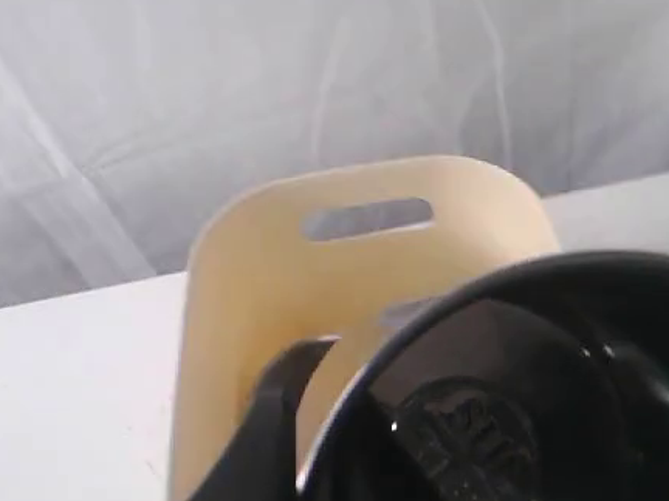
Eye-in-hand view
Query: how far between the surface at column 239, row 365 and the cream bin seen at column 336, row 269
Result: About 8.8 cm, straight-line.
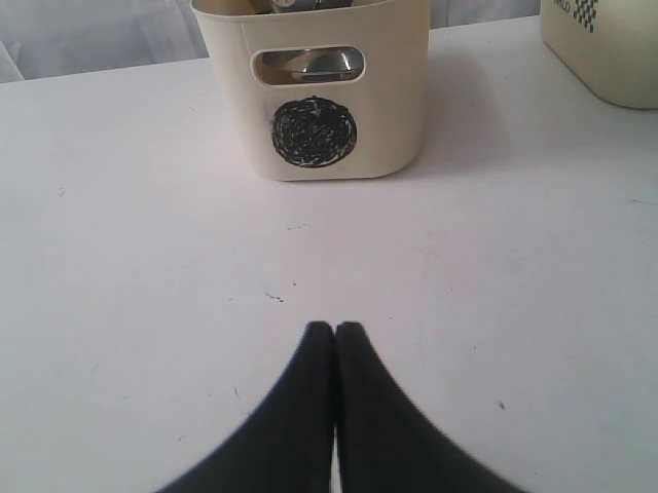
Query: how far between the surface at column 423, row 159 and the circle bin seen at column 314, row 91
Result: About 12.7 cm, straight-line.
